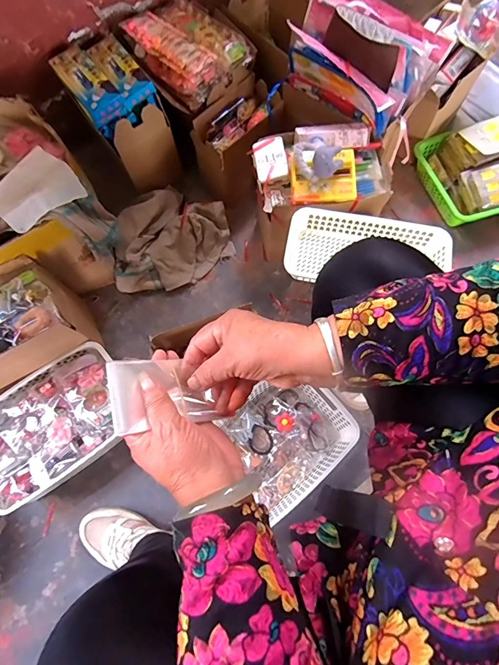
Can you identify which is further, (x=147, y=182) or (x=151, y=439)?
(x=147, y=182)

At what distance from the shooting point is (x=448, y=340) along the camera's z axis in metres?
0.286

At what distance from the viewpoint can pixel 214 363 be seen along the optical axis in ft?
1.073

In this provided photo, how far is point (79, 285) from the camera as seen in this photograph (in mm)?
815

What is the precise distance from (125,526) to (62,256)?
1.649 feet

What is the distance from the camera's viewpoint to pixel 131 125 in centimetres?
79.3

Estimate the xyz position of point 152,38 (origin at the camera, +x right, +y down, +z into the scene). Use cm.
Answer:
(-20.5, -62.0, 80.6)

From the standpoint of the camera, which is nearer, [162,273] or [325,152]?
[325,152]

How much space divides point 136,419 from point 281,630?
18.7cm

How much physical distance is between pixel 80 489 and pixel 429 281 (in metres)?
0.733

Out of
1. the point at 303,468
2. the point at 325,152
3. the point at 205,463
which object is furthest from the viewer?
the point at 303,468

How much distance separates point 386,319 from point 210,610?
0.788 ft

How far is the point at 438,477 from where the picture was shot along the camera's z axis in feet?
0.869

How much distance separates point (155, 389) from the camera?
12.79 inches

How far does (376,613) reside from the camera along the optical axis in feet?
0.793

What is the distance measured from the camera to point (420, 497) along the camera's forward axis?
0.257 metres

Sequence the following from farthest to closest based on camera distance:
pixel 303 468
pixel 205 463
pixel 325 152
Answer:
1. pixel 303 468
2. pixel 325 152
3. pixel 205 463

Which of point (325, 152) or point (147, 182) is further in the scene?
point (147, 182)

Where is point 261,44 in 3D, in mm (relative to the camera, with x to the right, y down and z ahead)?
(28, -650, 861)

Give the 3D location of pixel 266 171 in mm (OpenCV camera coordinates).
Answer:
(32, -302, 716)

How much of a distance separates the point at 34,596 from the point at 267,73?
1.171 metres

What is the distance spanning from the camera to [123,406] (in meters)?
0.322

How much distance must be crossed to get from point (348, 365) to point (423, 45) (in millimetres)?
711
